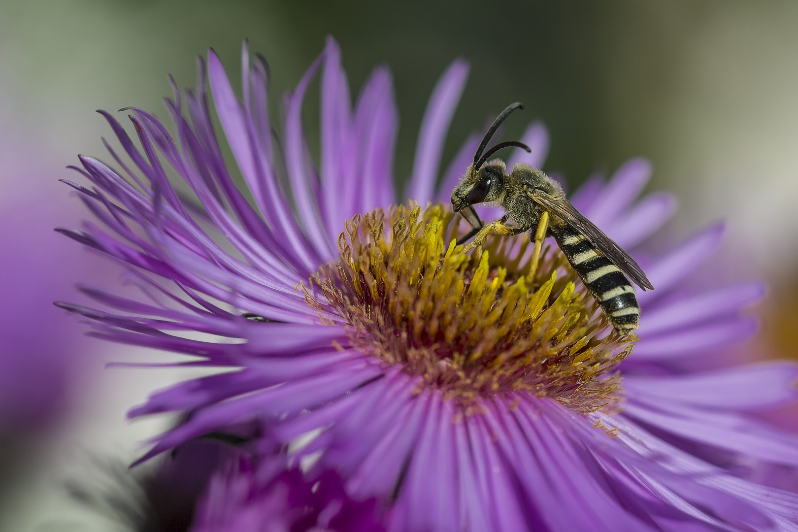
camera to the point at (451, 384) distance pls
3.9 centimetres
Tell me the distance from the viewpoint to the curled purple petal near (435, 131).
5.3 centimetres
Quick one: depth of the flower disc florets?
4.1 centimetres
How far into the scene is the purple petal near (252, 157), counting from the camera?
4.5 centimetres
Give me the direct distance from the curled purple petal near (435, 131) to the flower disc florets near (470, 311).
1.6 centimetres
